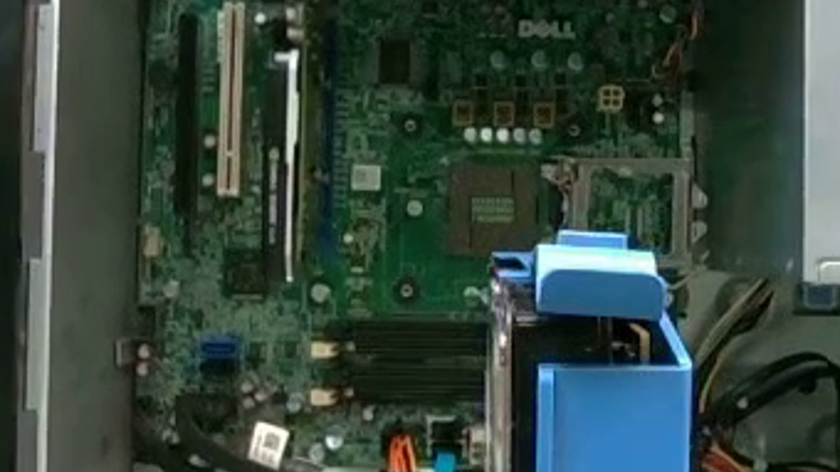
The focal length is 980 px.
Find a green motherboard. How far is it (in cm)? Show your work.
Position in the image: (366, 124)
Endpoints: (144, 190), (690, 208)
Size in pixels = √((690 − 144)² + (208 − 190)²) = 546 px
True size ≈ 24.3 cm
Distance = focal length × true size ÷ size in pixels = 980 × 24.3 ÷ 546 = 43.6 cm
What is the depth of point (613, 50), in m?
0.453
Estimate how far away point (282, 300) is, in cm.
44.0
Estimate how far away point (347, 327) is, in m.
0.436
